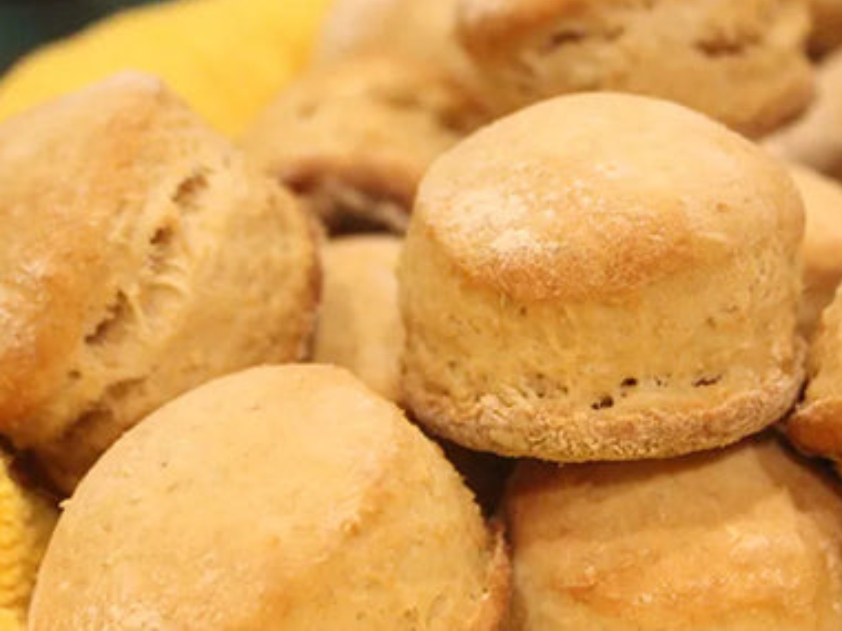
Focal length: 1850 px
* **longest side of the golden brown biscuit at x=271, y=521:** 0.060 metres.
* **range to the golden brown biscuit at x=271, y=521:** 0.258 metres.
